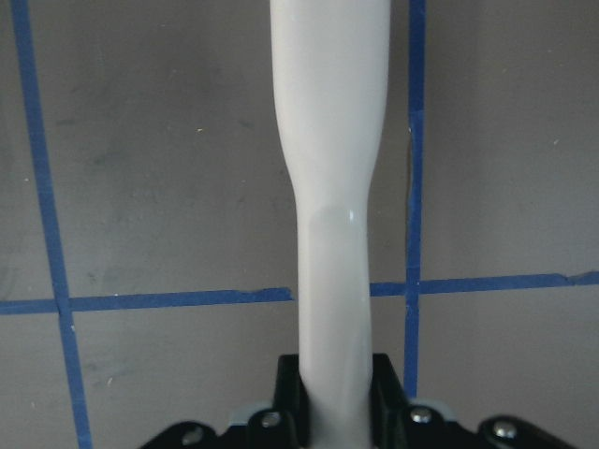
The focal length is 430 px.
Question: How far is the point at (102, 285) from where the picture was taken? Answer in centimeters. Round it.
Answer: Looks like 29cm.

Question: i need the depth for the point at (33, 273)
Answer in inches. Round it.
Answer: 11in or so.

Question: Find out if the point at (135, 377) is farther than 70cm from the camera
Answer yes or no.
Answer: no

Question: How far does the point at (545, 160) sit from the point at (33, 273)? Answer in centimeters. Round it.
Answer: Best guess: 34cm.

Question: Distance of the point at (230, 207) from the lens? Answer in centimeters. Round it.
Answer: That's 28cm.

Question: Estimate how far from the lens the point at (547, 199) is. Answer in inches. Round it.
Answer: The depth is 11in.

